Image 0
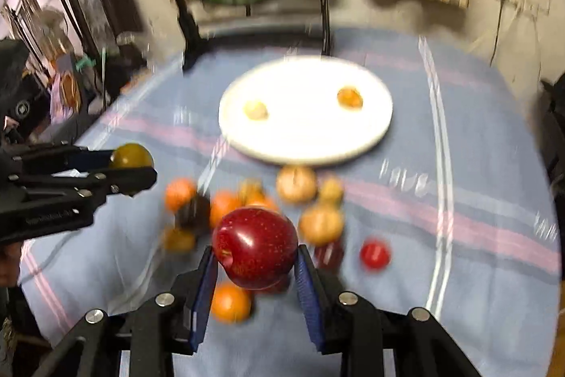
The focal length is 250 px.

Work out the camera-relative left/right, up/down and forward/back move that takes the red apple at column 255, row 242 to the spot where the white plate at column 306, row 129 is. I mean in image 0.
0.071 meters to the right, 0.108 meters up and 0.238 meters forward

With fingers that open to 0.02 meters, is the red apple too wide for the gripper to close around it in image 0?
yes

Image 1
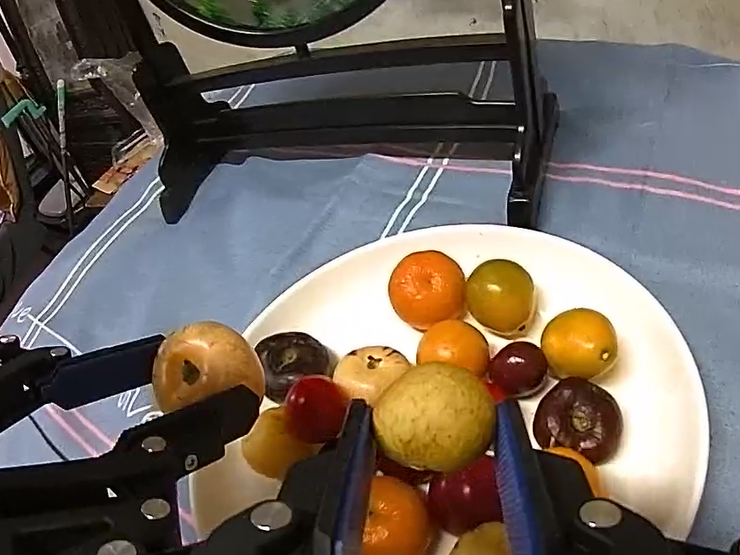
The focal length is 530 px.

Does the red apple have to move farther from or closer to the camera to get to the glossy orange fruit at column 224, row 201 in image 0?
farther

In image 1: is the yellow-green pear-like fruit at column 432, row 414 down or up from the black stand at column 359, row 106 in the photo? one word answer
down

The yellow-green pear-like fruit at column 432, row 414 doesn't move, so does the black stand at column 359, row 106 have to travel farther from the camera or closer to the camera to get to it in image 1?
closer

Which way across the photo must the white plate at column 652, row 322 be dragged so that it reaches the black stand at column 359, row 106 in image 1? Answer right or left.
left

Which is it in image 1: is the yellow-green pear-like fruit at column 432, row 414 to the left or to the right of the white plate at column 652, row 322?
left

